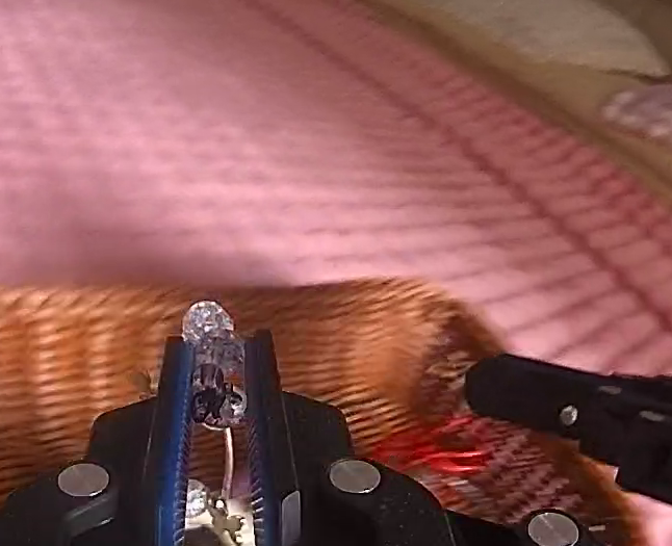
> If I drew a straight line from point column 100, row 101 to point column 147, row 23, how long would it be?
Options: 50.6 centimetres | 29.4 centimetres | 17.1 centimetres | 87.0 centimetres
29.4 centimetres
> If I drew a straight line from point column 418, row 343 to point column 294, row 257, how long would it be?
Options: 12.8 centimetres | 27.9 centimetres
12.8 centimetres
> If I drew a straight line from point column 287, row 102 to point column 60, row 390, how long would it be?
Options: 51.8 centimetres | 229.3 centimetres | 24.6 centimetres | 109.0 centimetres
51.8 centimetres
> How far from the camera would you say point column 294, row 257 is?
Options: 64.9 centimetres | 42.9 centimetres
42.9 centimetres
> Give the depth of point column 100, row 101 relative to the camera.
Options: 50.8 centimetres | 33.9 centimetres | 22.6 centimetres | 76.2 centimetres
50.8 centimetres
